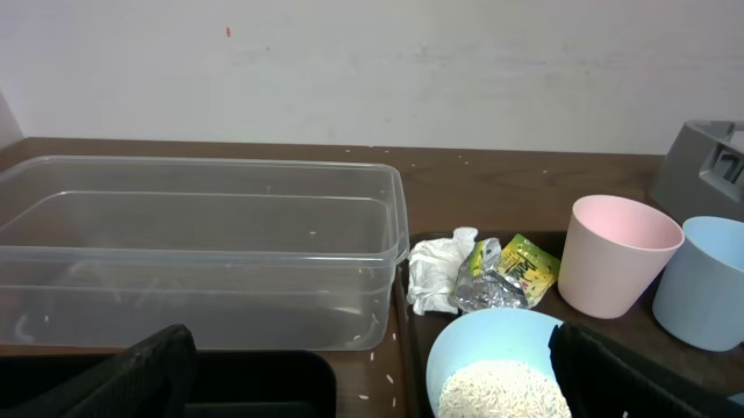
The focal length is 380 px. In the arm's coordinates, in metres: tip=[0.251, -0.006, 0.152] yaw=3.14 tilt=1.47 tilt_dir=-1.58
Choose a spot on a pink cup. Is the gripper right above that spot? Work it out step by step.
Pink cup: at (616, 274)
Where the gripper would land: below the picture
Error right in the picture ≈ 0.185 m
Error up in the picture ≈ 0.147 m
Picture right, in the arm's axes = (cos(yaw), sin(yaw)) = (cos(3.14), sin(3.14)) = (-1.000, 0.002)
Picture up, in the arm's axes = (-sin(yaw), cos(yaw)) = (-0.002, -1.000)
Move = error right × picture right + error up × picture up = 0.185 × (-1.000, 0.002) + 0.147 × (-0.002, -1.000) = (-0.185, -0.147) m
New position = tip + move = (0.251, -0.006) + (-0.185, -0.147) = (0.066, -0.153) m
Length of the move = √((-0.185)² + (-0.147)²) = 0.236 m
Lined up (within 0.02 m)? 0.236 ≥ 0.02, so no
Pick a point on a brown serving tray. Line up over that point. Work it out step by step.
Brown serving tray: at (714, 369)
Where the gripper would land: below the picture
Error right in the picture ≈ 0.259 m
Error up in the picture ≈ 0.109 m
Picture right, in the arm's axes = (cos(yaw), sin(yaw)) = (cos(3.14), sin(3.14)) = (-1.000, 0.002)
Picture up, in the arm's axes = (-sin(yaw), cos(yaw)) = (-0.002, -1.000)
Move = error right × picture right + error up × picture up = 0.259 × (-1.000, 0.002) + 0.109 × (-0.002, -1.000) = (-0.259, -0.108) m
New position = tip + move = (0.251, -0.006) + (-0.259, -0.108) = (-0.008, -0.114) m
Length of the move = √((-0.259)² + (-0.108)²) = 0.281 m
Lined up before moving (within 0.02 m)? 0.281 ≥ 0.02, so no
